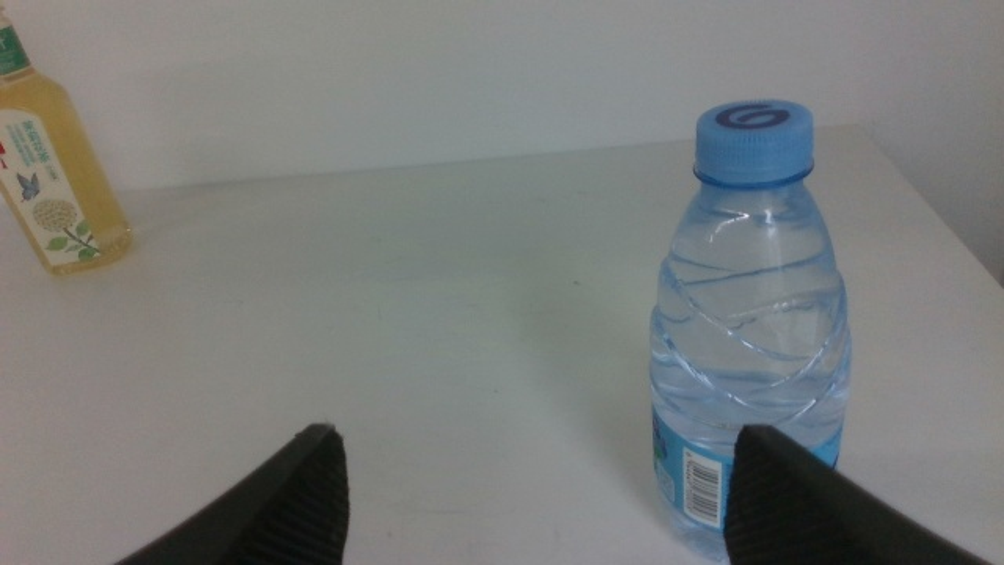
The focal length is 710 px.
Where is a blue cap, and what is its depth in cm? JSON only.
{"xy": [755, 132], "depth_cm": 18.5}
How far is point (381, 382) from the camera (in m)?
0.384
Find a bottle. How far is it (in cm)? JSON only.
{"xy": [750, 335], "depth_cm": 20.5}
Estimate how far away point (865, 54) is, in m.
0.565
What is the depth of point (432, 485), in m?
0.316
